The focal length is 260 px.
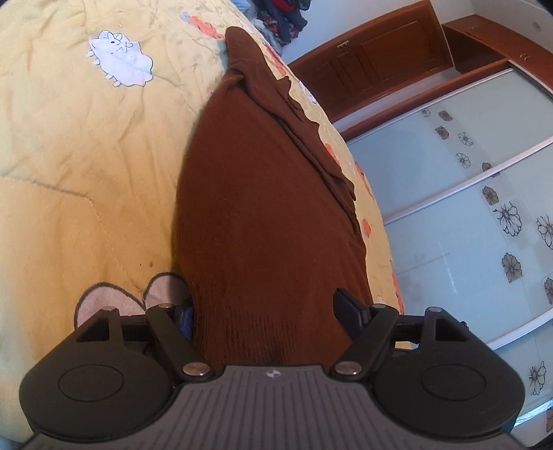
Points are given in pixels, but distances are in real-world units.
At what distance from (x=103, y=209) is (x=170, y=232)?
1.71 inches

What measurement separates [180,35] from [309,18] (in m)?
2.461

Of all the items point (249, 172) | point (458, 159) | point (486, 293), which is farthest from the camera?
point (458, 159)

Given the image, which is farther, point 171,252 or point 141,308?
point 171,252

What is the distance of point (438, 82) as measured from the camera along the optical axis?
82.94 inches

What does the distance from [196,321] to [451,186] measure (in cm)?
139.9

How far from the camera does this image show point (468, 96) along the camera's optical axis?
1220 millimetres

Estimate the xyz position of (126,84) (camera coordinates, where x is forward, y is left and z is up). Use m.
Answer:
(0.143, 0.106, 0.106)

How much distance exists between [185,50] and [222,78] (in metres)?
0.061

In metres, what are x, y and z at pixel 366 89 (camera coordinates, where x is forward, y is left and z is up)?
(2.489, -1.074, 1.615)

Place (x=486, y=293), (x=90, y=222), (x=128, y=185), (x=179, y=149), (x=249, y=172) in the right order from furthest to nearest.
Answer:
(x=486, y=293)
(x=249, y=172)
(x=179, y=149)
(x=128, y=185)
(x=90, y=222)

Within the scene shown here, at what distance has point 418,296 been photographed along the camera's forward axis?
97.6cm

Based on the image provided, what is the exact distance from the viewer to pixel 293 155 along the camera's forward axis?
1.174 feet

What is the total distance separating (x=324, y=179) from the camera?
435mm

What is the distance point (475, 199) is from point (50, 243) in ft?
4.618

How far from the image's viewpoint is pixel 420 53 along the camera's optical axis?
2.011 m

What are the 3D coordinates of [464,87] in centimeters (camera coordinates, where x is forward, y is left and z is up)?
(125.8, -138.2, 103.2)

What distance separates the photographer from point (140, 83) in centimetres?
15.6

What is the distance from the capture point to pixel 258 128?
0.284 meters

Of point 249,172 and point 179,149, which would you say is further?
point 249,172

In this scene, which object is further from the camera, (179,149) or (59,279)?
(179,149)

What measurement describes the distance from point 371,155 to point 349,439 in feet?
5.738

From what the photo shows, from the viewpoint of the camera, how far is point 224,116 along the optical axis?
0.761 ft
